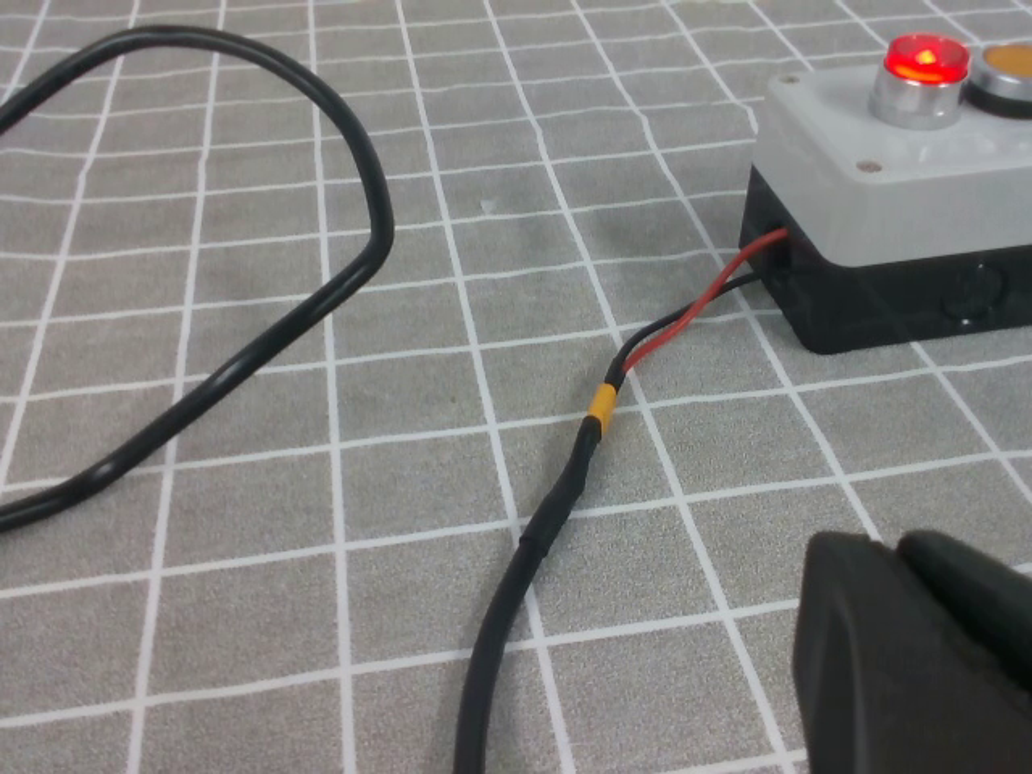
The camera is 21.3 centimeters above the work surface.
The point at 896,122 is 6.8 centimeters above the work surface.
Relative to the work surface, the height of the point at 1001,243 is 3.7 centimeters.
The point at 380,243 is 5.4 centimeters above the work surface.
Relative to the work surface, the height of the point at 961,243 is 3.9 centimeters.
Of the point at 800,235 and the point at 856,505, the point at 800,235 is higher.
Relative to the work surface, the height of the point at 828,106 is 6.6 centimeters.
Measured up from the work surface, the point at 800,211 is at 4.0 centimeters.
